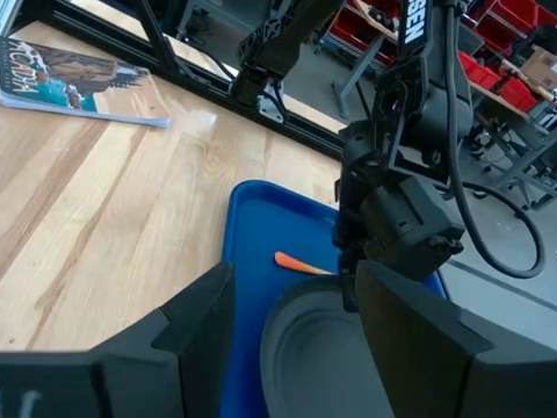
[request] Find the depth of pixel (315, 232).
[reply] About 0.543 metres
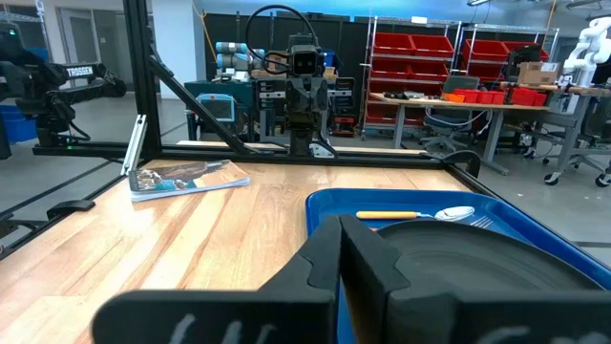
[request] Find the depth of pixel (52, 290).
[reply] About 0.312 metres
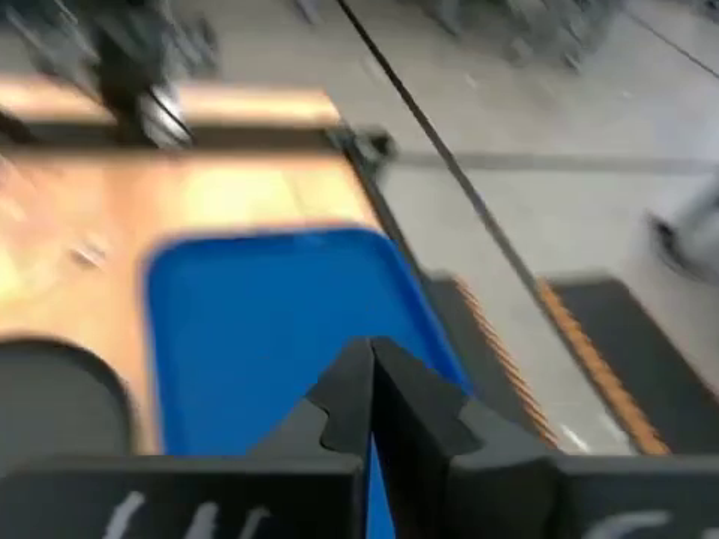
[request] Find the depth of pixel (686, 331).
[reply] About 2.173 metres
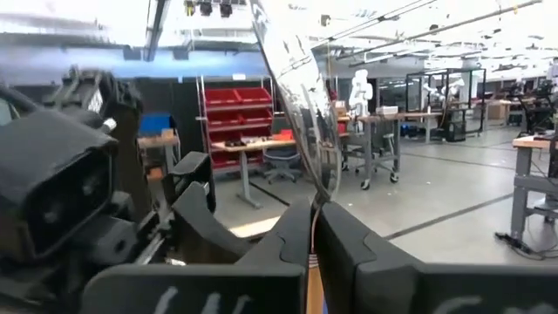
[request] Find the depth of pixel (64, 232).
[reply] About 0.129 metres
